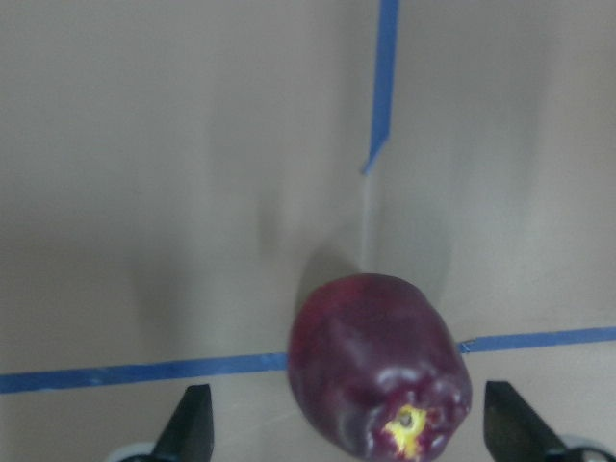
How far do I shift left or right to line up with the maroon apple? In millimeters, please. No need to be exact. 15 millimeters to the right.
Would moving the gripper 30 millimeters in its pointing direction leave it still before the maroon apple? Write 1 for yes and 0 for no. 0
